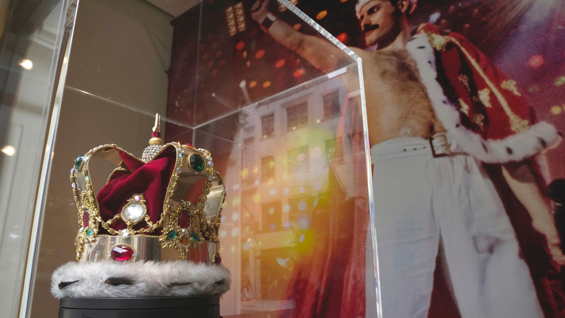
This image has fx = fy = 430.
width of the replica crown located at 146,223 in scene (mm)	277
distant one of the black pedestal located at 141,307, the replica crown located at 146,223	replica crown
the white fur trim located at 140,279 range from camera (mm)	566
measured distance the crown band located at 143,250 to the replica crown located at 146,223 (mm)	43
